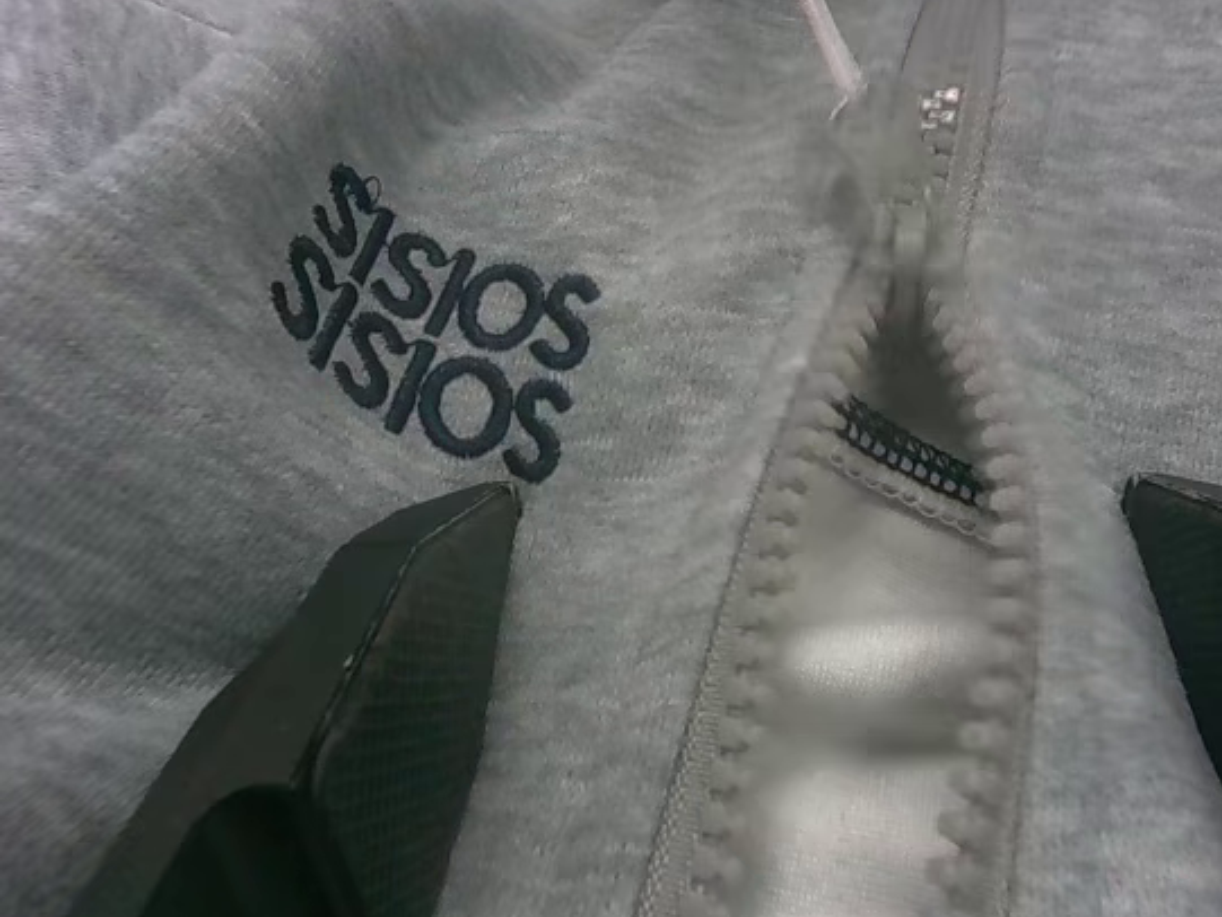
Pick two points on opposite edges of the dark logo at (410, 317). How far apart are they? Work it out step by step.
Real size ~ 3.5 cm
Endpoints: (283, 258), (571, 393)
Apparent size = sqrt((571 - 283)**2 + (393 - 258)**2) = 318 px
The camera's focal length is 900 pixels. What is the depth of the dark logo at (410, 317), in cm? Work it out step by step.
Depth = focal length * real size / apparent size = 900 * 3.5 / 318 = 9.9 cm
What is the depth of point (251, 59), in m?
0.10
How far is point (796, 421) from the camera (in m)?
0.10
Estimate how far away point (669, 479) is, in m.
0.10
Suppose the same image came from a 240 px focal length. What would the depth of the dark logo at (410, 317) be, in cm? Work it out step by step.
Depth = focal length * real size / apparent size = 240 * 3.5 / 318 = 2.6 cm
